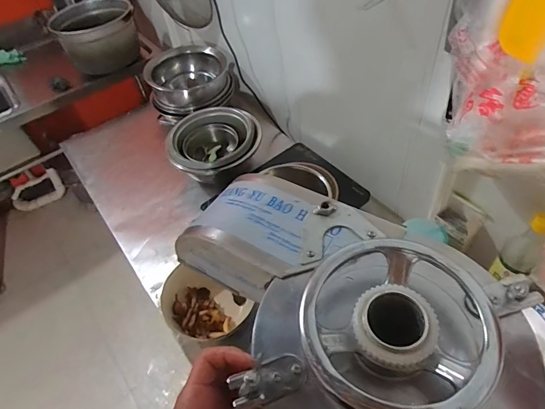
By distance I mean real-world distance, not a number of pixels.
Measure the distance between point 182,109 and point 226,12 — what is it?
32.7cm

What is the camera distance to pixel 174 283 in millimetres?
803

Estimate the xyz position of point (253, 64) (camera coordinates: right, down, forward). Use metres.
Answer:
(-0.063, -0.461, 1.243)

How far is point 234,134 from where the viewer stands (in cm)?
112.2

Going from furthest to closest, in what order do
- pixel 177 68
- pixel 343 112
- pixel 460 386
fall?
pixel 177 68 → pixel 343 112 → pixel 460 386

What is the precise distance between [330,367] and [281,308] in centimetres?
9.6

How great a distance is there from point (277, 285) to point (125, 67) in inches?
58.11

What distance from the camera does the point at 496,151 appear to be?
1.915 feet

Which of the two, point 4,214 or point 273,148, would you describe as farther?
point 4,214

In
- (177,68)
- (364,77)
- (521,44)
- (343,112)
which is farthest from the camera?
(177,68)

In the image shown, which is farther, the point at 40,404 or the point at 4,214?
the point at 4,214

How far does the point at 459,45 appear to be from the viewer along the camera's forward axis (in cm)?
56.1

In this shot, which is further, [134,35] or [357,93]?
[134,35]

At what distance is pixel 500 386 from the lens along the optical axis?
304 mm

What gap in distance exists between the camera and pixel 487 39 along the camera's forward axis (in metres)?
0.522

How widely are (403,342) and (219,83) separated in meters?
1.066

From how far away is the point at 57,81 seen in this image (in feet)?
4.730

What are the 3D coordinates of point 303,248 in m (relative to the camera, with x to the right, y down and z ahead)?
(0.033, 0.046, 0.405)

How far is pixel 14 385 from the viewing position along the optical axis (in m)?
1.462

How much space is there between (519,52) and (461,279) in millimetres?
354

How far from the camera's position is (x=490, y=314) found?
30.0cm

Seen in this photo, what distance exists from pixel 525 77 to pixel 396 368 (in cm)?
43.2

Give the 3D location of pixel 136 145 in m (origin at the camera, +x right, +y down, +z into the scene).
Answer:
(-0.421, -0.185, 1.188)
